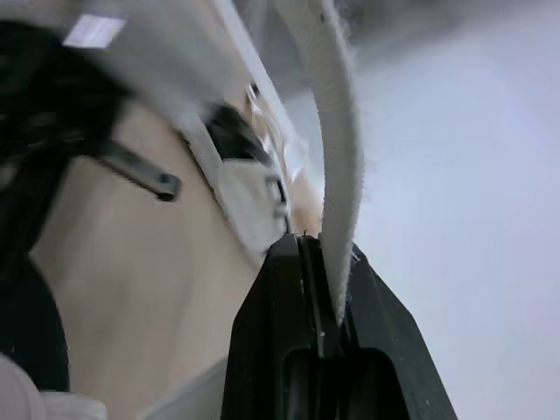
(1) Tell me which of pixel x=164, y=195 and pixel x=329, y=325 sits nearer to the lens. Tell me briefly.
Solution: Pixel x=329, y=325, I think.
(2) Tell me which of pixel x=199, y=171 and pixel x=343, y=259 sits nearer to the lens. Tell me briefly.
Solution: Pixel x=343, y=259, I think.
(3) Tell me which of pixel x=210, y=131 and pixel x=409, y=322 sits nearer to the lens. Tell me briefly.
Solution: Pixel x=409, y=322, I think.
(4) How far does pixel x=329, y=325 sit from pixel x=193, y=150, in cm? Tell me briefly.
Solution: They're about 29.8 centimetres apart.
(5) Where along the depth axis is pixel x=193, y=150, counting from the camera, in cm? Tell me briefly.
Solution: The depth is 33.1 centimetres.
